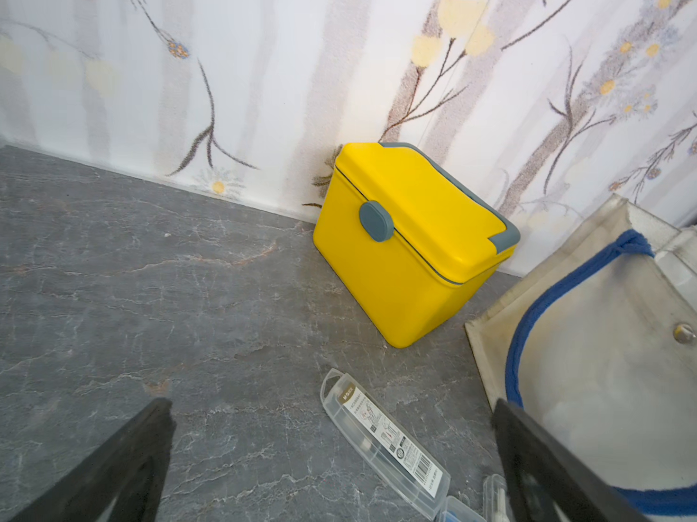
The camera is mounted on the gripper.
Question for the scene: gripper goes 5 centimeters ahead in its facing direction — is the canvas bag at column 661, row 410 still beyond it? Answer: yes
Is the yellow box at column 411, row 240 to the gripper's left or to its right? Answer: Should be right.
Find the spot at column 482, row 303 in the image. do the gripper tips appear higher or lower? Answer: The gripper tips are lower in the image.
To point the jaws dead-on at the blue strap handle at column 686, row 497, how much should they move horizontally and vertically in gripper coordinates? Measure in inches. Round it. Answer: Move the gripper 8 inches right and 5 inches down.
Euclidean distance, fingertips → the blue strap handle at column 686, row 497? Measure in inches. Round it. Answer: Something like 10 inches.
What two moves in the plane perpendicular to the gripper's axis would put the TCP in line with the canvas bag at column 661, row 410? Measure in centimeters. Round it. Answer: The alignment correction needed for the canvas bag at column 661, row 410 in gripper coordinates is 22 centimeters right and 11 centimeters down.
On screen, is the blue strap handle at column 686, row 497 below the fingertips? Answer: Yes.
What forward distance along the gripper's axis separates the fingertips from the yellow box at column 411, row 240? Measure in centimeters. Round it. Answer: 22 centimeters from the fingertips.
